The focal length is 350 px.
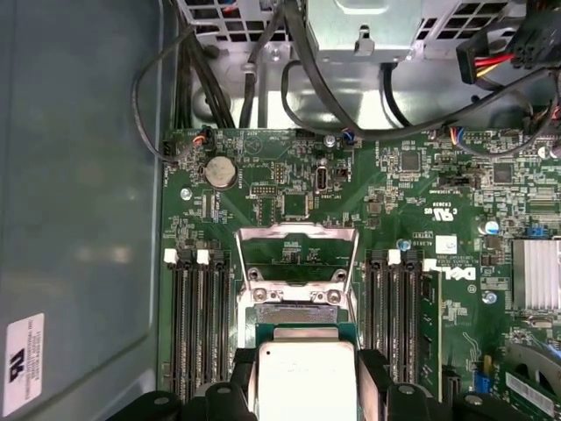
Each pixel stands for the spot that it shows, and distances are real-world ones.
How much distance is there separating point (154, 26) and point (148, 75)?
0.037m

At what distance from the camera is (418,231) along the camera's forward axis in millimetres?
221

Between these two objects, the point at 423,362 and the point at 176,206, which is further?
the point at 176,206

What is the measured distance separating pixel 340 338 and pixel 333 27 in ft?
0.437

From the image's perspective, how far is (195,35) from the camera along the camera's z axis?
0.232m

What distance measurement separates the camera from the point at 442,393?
8.23 inches

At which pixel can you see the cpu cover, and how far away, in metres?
(270, 232), 0.174 metres

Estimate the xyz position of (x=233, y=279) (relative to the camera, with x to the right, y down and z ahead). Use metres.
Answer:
(-0.029, 0.041, 0.225)

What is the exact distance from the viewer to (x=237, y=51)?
250 mm

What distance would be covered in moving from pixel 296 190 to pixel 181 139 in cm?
8.5

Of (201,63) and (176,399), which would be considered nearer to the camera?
(176,399)

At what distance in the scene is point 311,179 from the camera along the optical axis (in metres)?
0.226

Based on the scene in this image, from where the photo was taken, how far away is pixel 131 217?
0.644ft

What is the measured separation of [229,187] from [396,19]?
13.3cm

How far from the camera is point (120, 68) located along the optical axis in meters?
0.182

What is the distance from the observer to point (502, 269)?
0.216m

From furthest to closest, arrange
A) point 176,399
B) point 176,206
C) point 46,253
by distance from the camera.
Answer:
point 176,206 → point 46,253 → point 176,399

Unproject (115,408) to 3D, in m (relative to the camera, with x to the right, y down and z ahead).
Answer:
(-0.085, 0.100, 0.179)
